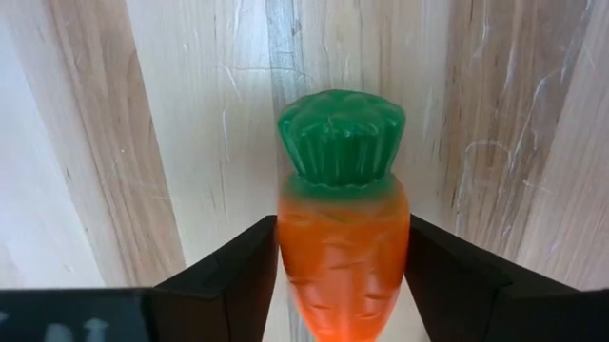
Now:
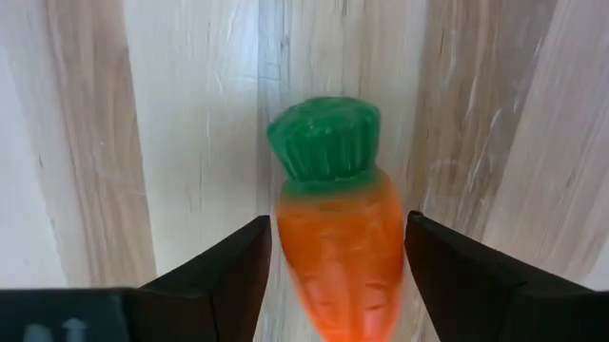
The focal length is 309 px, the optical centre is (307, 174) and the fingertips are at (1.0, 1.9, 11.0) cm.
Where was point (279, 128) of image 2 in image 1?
[292, 125]
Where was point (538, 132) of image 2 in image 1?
[591, 99]
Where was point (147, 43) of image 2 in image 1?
[155, 44]
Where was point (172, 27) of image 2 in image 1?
[178, 24]
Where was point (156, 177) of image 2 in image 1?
[178, 180]
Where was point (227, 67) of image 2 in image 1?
[238, 61]
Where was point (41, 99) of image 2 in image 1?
[60, 112]
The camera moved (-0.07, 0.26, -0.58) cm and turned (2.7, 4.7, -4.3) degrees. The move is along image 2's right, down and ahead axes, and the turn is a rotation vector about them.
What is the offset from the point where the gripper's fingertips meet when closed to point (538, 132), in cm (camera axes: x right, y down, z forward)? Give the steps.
Same point in image 1: (591, 99)
Lens distortion: small
Corrected for the turn = (591, 99) rotated by (-2.7, -4.7, 4.3) degrees = (549, 138)
Shift in x = 549 - 538 = 11 px
Pixels from centre = 549 - 307 = 242 px
Depth = (focal length * move right - pixels from centre * move ahead) / shift = (309 * (-0.07) - 242 * (-0.58)) / 11 = (-21.63 - (-140.36)) / 11 = 118.73 / 11 = 10.8 cm
Right of the camera = (x - centre x) * depth / focal length = (538 - 307) * 10.8 / 309 = 8.1 cm
Down from the camera = (y - centre y) * depth / focal length = (132 - 174) * 10.8 / 309 = -1.5 cm
Offset = (right, down, depth) - fingertips = (8.1, -1.5, 10.8) - (1.0, 1.9, 11.0) = (7.1, -3.4, -0.2) cm
Between the fingers? no
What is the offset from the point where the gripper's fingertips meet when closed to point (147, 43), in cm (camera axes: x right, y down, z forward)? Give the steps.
Same point in image 1: (155, 44)
Lens distortion: small, but the parallax is too slight for a reliable depth
Depth ≈ 10.2 cm
Right of the camera = (x - centre x) * depth / focal length = (147 - 307) * 10.2 / 309 = -5.3 cm
Down from the camera = (y - centre y) * depth / focal length = (43 - 174) * 10.2 / 309 = -4.3 cm
Offset = (right, down, depth) - fingertips = (-5.3, -4.3, 10.2) - (1.0, 1.9, 11.0) = (-6.3, -6.2, -0.8) cm
Between the fingers? no
